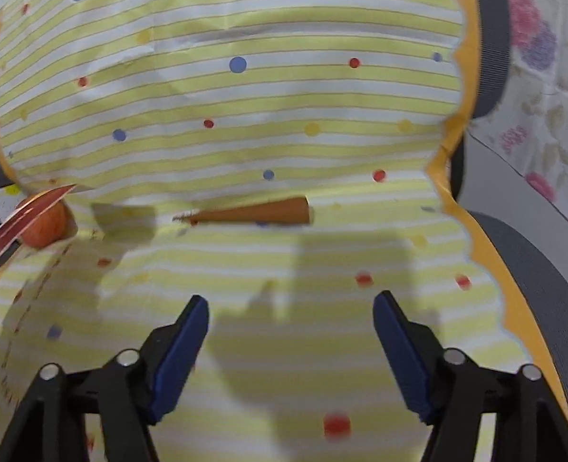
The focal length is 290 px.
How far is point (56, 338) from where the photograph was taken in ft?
0.57

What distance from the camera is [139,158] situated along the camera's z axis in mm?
270

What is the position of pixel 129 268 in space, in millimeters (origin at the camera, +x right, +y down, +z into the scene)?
(-143, 34, 243)

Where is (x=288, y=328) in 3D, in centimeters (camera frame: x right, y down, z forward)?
(0.3, 6.6, 19.1)

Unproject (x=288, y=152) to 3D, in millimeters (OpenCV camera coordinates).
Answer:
(4, -77, 282)

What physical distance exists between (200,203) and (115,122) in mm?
128

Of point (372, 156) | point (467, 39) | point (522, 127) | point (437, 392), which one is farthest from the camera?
point (522, 127)

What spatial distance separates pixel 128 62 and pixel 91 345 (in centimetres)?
23.8

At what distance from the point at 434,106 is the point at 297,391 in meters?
0.27

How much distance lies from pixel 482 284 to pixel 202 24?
31.6cm

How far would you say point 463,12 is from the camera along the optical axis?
0.17m

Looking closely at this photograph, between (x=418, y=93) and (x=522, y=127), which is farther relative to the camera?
(x=522, y=127)

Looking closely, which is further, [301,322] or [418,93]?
[418,93]

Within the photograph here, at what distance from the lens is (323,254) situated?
0.803ft

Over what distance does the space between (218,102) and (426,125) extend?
0.20 meters

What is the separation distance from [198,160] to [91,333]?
19.0 centimetres

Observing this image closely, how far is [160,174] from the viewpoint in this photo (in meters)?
0.29

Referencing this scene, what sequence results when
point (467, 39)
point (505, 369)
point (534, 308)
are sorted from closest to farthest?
point (505, 369) → point (534, 308) → point (467, 39)

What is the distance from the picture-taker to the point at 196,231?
27.7 centimetres

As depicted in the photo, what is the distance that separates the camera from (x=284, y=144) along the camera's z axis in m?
0.28

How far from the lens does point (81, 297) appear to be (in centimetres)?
21.1

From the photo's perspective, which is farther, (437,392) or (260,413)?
(260,413)

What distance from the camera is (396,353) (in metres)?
0.09
